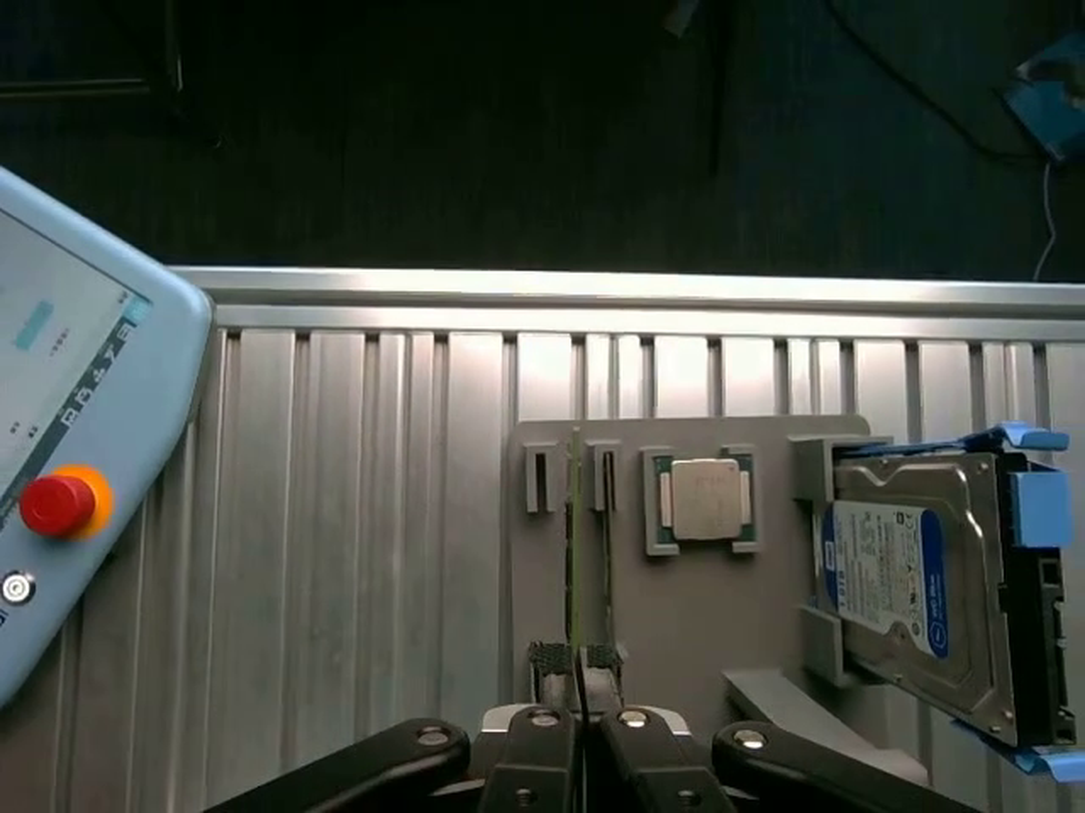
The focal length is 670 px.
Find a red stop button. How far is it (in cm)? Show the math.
Location: (55, 503)
Edge pixels: (57, 476), (57, 536)
Span in the image = 536 - 476 = 60 px
Actual span ≈ 2.8 cm
Distance from the camera = focal length · actual span / span in the image = 670 · 2.8 / 60 = 31.3 cm
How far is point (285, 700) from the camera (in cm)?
36.3
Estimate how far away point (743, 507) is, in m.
0.37
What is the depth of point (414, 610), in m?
0.37
